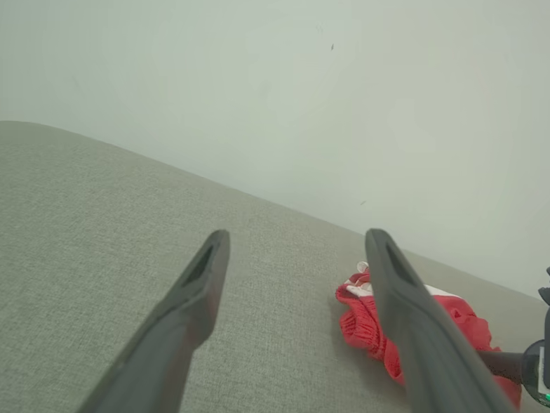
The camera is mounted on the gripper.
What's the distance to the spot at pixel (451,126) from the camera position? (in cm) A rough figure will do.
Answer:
I'd estimate 65 centimeters.
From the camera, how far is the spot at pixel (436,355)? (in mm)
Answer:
63 millimeters, roughly.
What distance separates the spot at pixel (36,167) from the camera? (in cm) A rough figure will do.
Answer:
About 37 centimeters.
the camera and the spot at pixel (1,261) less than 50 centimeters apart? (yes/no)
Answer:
yes
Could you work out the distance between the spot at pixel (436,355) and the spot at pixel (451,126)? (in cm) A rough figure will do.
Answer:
That's roughly 69 centimeters.
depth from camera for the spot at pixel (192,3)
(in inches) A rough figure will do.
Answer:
Around 23 inches.
